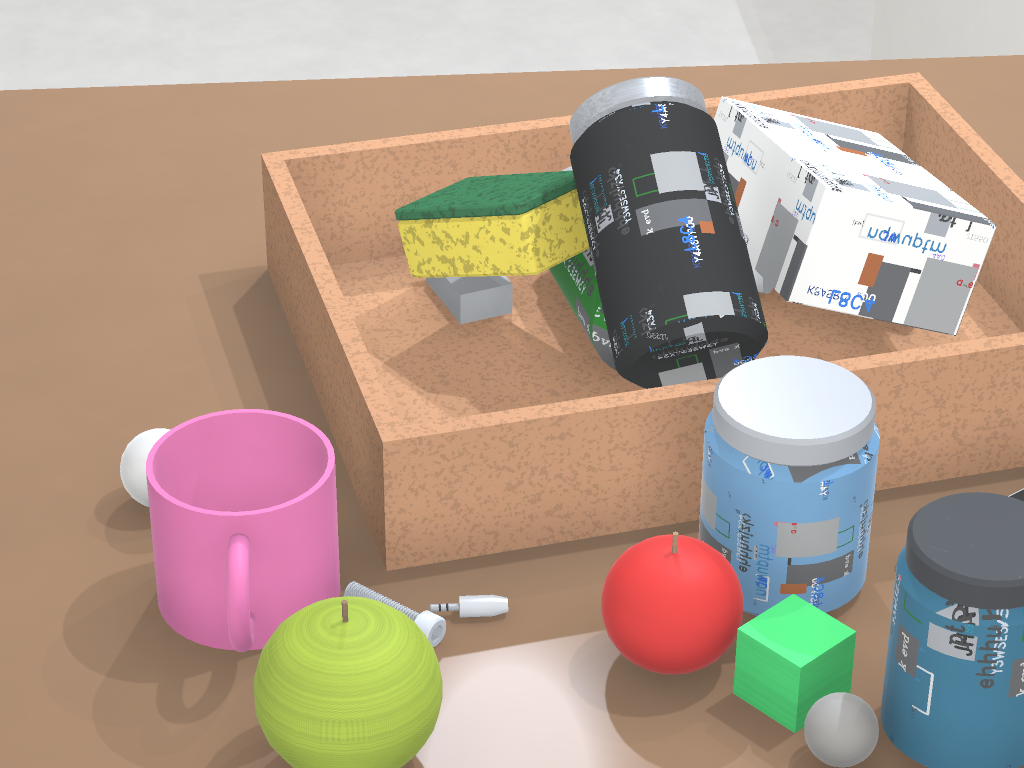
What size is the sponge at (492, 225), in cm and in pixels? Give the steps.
Real size ≈ 10.3 cm
Edges: (400, 232), (582, 220)
Size in the image = √((582 - 400)² + (232 - 220)²) = 182 px
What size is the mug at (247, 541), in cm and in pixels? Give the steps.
Real size ≈ 11.5 cm
Edges: (235, 410), (257, 649)
Size in the image = √((257 - 235)² + (649 - 410)²) = 240 px
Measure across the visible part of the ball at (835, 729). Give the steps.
Real size ≈ 3.2 cm
Edges: (804, 729), (878, 729)
Size in the image = 878 - 804 = 74 px
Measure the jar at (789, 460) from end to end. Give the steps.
Real size ≈ 11.4 cm
Edges: (782, 600), (796, 356)
Size in the image = √((796 - 782)² + (600 - 356)²) = 244 px
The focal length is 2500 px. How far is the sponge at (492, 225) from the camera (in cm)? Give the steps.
Depth = focal length × real size / size in the image = 2500 × 10.3 / 182 = 141.5 cm
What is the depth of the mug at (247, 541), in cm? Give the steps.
Depth = focal length × real size / size in the image = 2500 × 11.5 / 240 = 119.8 cm
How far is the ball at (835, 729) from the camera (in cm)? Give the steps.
Depth = focal length × real size / size in the image = 2500 × 3.2 / 74 = 108.1 cm
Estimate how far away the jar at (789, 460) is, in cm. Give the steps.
Depth = focal length × real size / size in the image = 2500 × 11.4 / 244 = 116.8 cm
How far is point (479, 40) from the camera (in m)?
3.345
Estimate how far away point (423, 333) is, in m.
1.380
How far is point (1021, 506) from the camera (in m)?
1.065
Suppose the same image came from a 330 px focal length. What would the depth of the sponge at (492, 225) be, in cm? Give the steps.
Depth = focal length × real size / size in the image = 330 × 10.3 / 182 = 18.7 cm
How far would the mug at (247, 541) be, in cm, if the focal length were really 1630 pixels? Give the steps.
Depth = focal length × real size / size in the image = 1630 × 11.5 / 240 = 78.1 cm
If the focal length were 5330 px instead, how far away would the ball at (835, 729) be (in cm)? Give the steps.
Depth = focal length × real size / size in the image = 5330 × 3.2 / 74 = 230.5 cm
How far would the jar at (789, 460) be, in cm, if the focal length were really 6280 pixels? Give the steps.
Depth = focal length × real size / size in the image = 6280 × 11.4 / 244 = 293.4 cm
